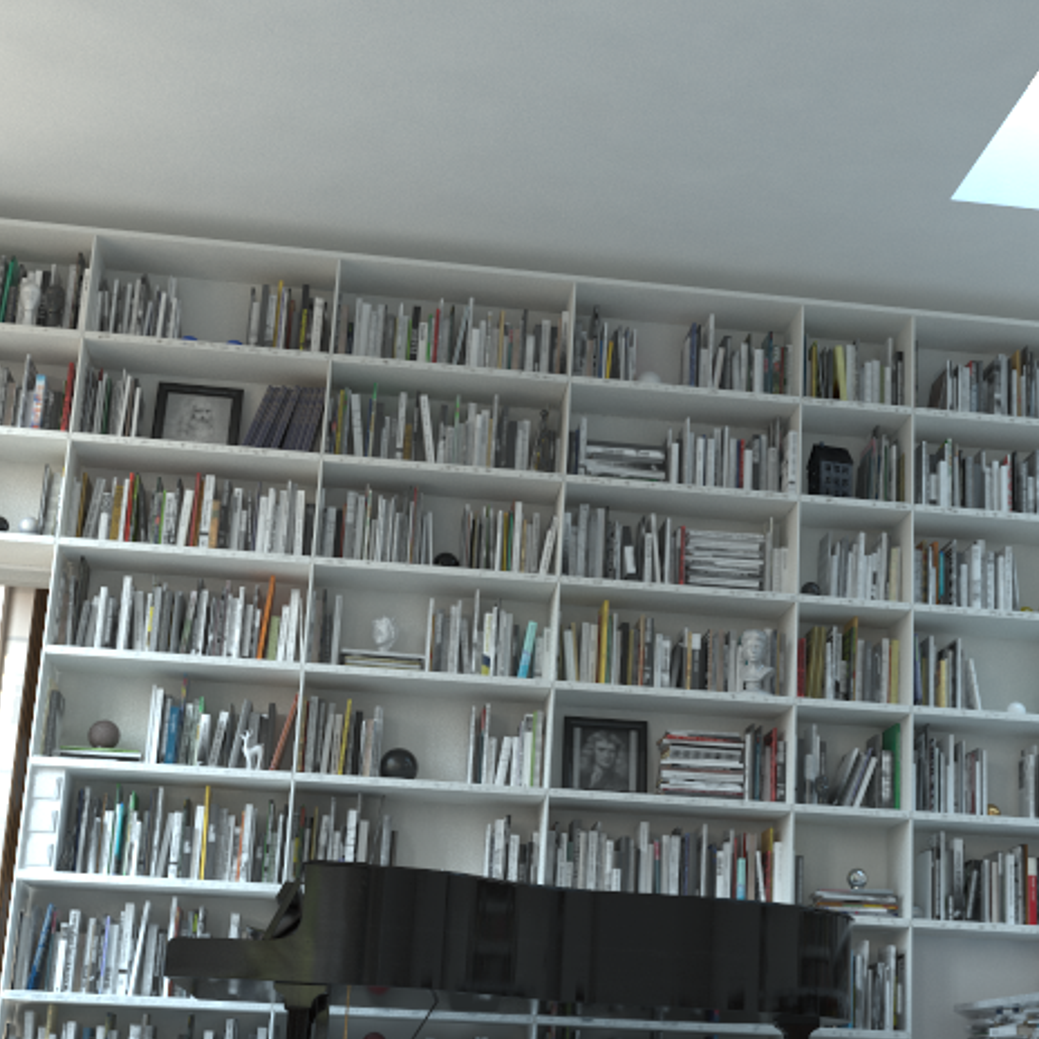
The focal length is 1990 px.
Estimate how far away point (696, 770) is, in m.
6.94
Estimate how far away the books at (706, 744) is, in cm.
696.9
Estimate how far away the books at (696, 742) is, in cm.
697.7
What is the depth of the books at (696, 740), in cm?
697.3
